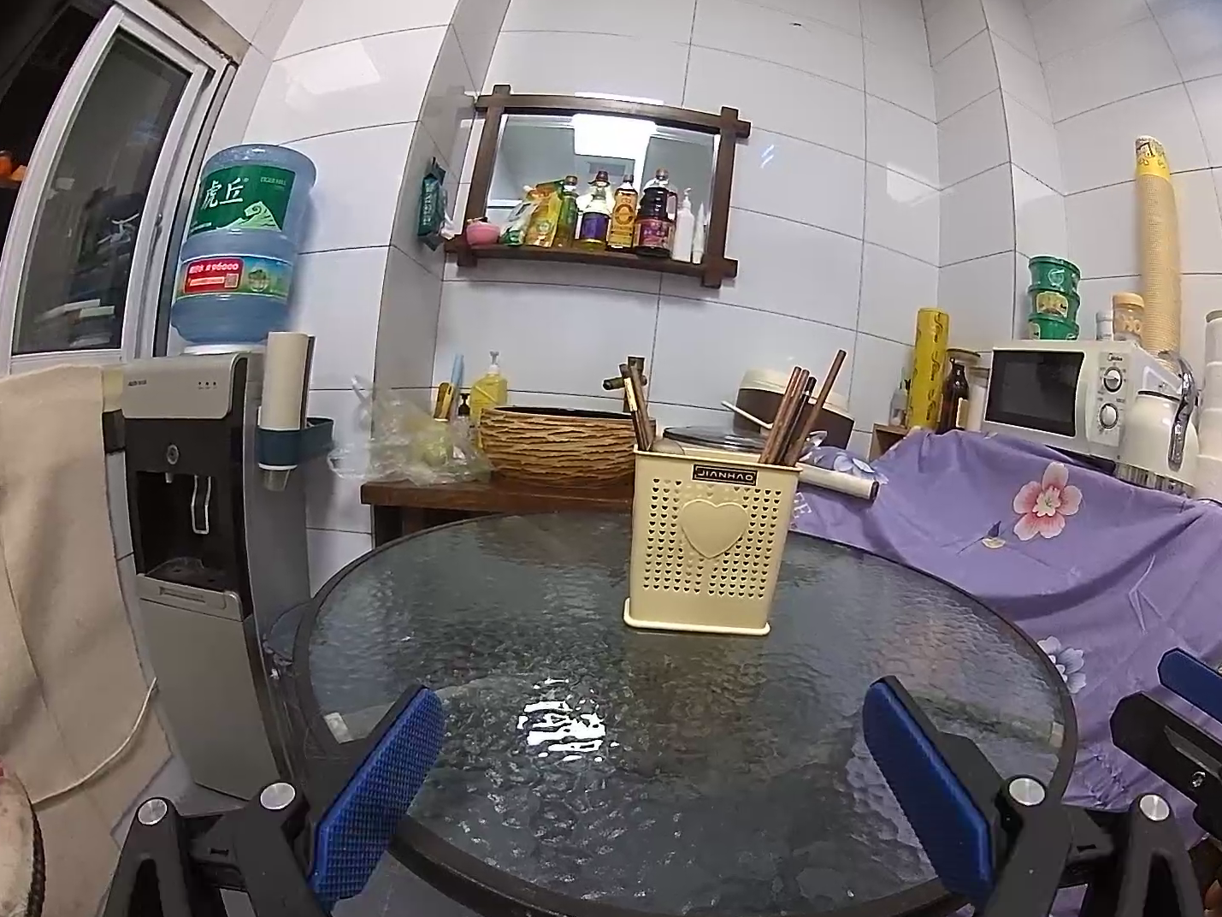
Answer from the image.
checking depth order, the woven basin at (x=544, y=446) or the cream utensil holder at (x=710, y=519) nearer the camera? -> Of the woven basin at (x=544, y=446) and the cream utensil holder at (x=710, y=519), nearest the camera position is the cream utensil holder.
Edge to edge, how wide is the cream utensil holder at (x=710, y=519)? -> The real-world width of the cream utensil holder at (x=710, y=519) is close to 13.2 centimetres.
how far away is the microwave at (x=1066, y=396) from the camera in this shot -> From the viewpoint of this photo, the microwave at (x=1066, y=396) is 83.5 centimetres away.
